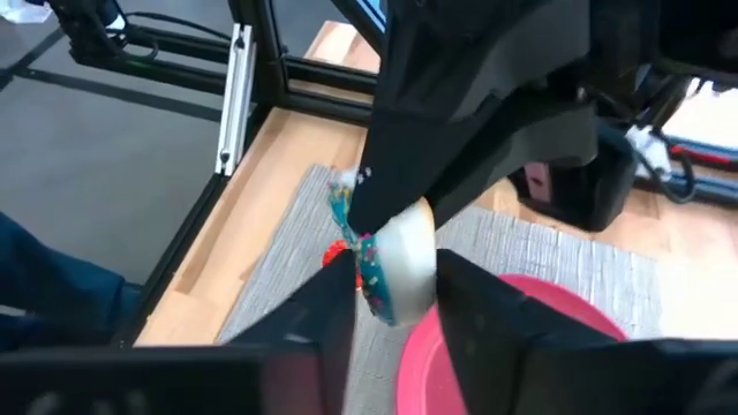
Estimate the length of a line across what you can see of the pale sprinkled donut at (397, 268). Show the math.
Physical span ≈ 2.2 cm
Edge pixels: (356, 257), (434, 230)
Apparent span = sqrt((434 - 356)^2 + (257 - 230)^2) = 83 px
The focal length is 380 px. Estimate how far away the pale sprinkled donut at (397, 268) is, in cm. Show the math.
Distance from the camera = focal length * physical span / apparent span = 380 * 2.2 / 83 = 10.1 cm
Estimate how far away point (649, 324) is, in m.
0.330
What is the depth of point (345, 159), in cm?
42.0
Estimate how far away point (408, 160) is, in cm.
9.8
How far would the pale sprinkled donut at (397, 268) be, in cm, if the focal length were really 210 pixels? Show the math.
Distance from the camera = focal length * physical span / apparent span = 210 * 2.2 / 83 = 5.6 cm
